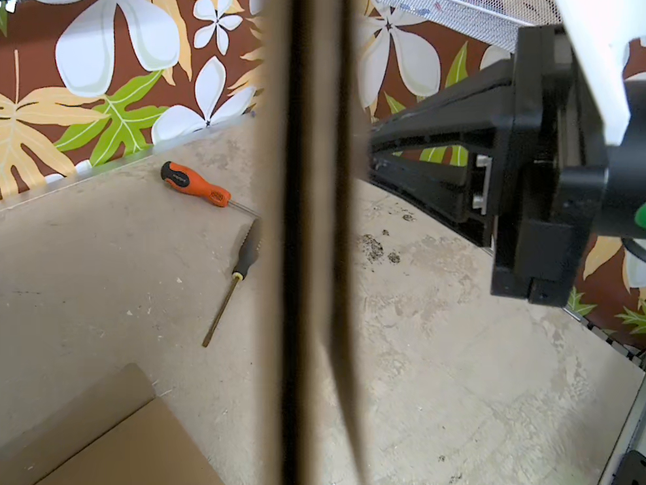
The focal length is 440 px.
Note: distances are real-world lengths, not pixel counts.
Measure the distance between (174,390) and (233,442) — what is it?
8.1 centimetres

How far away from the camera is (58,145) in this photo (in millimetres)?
610

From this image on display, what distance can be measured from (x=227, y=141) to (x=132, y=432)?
1.606 ft

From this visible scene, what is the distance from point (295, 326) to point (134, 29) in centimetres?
66.3

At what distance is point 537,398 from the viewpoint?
546 mm

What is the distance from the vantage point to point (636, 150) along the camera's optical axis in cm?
15.9

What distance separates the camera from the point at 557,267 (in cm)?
16.6

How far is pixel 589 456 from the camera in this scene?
0.508 m

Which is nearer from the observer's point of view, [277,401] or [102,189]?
[277,401]

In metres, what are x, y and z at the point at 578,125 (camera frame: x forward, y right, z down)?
(0.160, 0.087, -0.037)

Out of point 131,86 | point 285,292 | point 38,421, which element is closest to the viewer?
point 285,292

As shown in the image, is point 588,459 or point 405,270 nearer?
point 588,459

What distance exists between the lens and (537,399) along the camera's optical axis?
54.4 centimetres

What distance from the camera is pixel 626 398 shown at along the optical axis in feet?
1.892

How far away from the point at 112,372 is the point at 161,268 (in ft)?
0.469

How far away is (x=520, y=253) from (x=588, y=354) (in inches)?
21.44

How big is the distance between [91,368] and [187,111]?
460 millimetres

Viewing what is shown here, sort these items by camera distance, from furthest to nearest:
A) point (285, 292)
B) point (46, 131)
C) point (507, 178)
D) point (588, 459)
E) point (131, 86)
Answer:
point (131, 86) → point (46, 131) → point (588, 459) → point (507, 178) → point (285, 292)

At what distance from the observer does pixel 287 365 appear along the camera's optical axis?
0.069 metres

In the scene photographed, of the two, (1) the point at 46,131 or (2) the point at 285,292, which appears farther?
(1) the point at 46,131

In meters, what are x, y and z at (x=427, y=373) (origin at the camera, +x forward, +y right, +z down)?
(0.531, 0.122, 0.147)

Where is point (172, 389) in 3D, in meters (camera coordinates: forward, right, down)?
(0.444, -0.158, 0.144)

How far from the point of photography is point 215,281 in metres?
0.550
